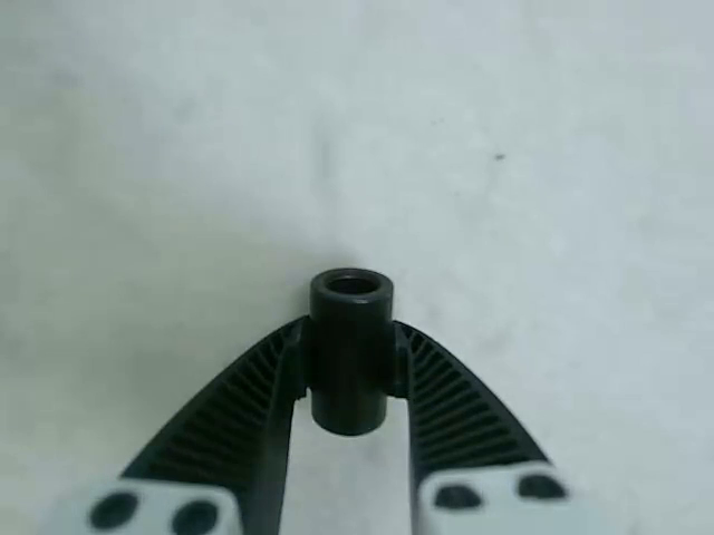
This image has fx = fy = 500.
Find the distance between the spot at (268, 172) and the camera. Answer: Around 137 mm.
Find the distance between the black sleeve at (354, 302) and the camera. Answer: Around 119 mm.
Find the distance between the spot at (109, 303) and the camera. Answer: Around 145 mm.
